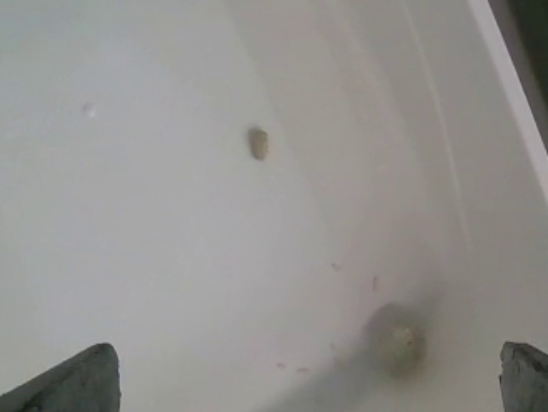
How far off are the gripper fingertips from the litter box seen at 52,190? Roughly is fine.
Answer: Around 219 mm.
